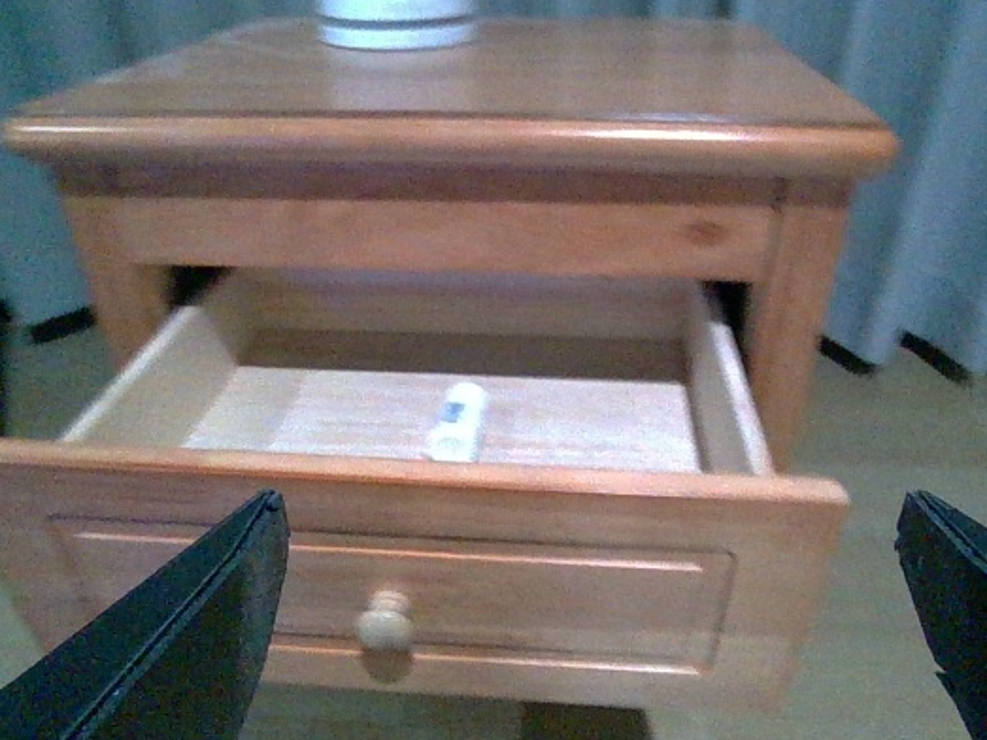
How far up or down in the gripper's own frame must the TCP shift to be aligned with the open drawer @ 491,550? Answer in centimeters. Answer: Shift 15.1 cm down.
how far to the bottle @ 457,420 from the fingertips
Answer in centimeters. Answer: roughly 38.0 cm
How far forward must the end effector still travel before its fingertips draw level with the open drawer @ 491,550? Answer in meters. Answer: Roughly 0.146 m ahead of the tips.
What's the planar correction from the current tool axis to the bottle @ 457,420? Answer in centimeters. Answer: The gripper should go 5.3 cm to the left and 20.7 cm down.
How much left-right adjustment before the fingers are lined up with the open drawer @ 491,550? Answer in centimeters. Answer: 2.3 cm to the left, roughly.
